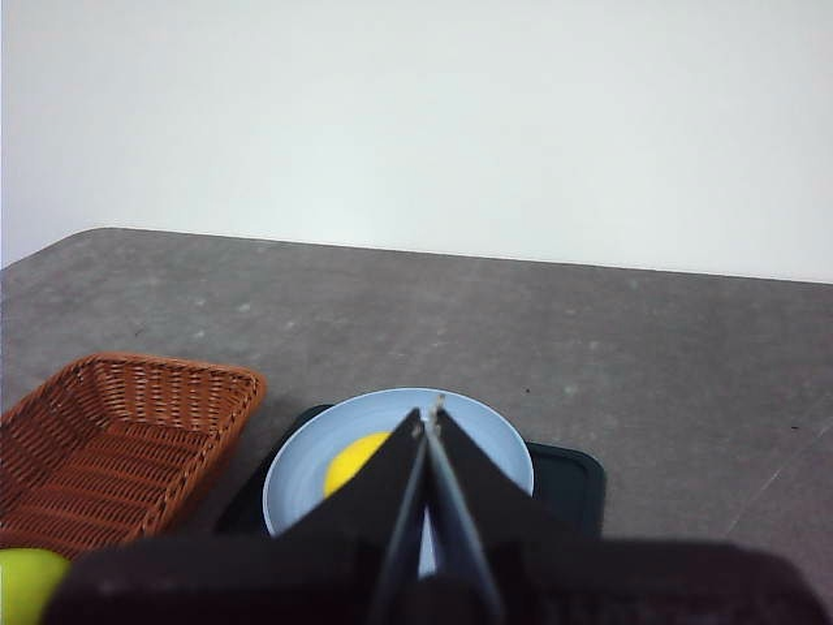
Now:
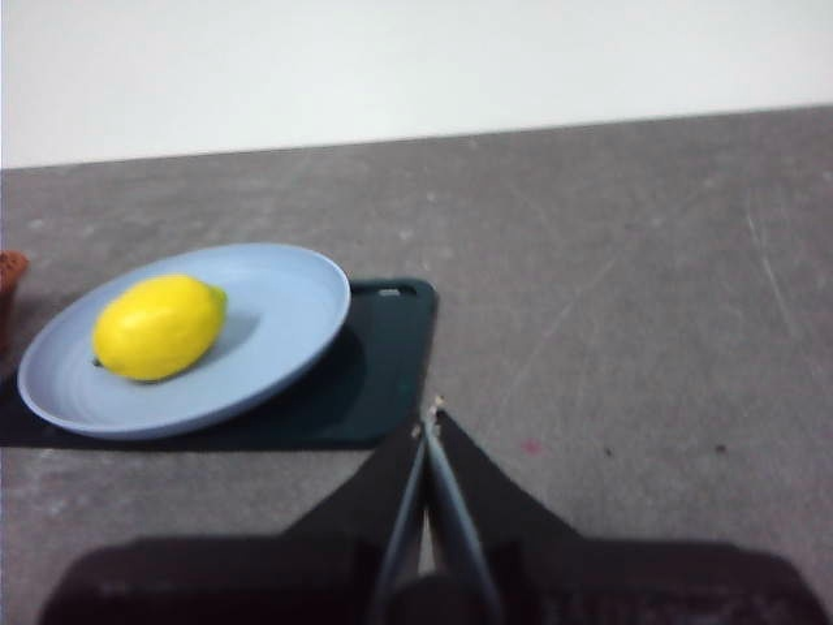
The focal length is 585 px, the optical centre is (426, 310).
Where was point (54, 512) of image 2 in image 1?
out of view
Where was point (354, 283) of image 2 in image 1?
[530, 447]
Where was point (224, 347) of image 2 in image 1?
hidden
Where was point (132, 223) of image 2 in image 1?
[325, 323]
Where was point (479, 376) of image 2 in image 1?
hidden
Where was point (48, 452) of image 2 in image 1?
hidden
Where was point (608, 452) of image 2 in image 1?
out of view
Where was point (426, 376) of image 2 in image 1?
hidden
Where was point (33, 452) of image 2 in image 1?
hidden
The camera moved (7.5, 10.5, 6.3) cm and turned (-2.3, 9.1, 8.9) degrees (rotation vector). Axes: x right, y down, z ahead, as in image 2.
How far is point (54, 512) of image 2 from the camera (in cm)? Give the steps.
Same point in image 1: out of view, so can't triangulate
Depth by eye ≈ 29.6 cm
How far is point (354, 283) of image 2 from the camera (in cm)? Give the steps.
Same point in image 1: (530, 447)
Lens distortion: small
With the camera's turn undone = (530, 447) rotated by (2.3, -9.1, -8.9) degrees = (453, 410)
Parallax in y = 410 - 283 = 127 px
Pixels from centre = 410 - 310 = 100 px
Depth = (focal length · move down - pixels from centre · move ahead) / parallax = (585 · 10.5 - 100 · 6.3) / 127 = (6142.5 - 630) / 127 = 5512.5 / 127 = 43.4 cm
